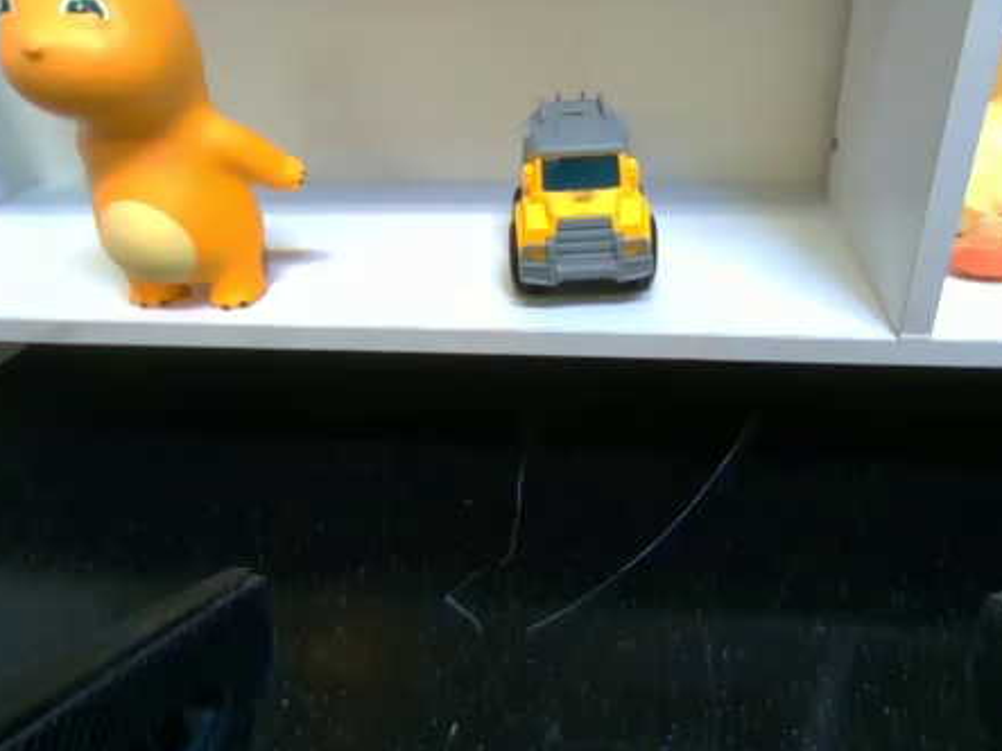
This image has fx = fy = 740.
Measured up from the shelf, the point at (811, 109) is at 4.2 cm.
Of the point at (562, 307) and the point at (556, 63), the point at (556, 63) is higher.
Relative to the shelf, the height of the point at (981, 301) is 0.0 cm.
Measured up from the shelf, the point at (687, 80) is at 5.8 cm.
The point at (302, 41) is 8.5 cm above the shelf.
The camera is 14.3 cm above the shelf.
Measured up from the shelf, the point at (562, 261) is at 2.4 cm.
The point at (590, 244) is 3.0 cm above the shelf.
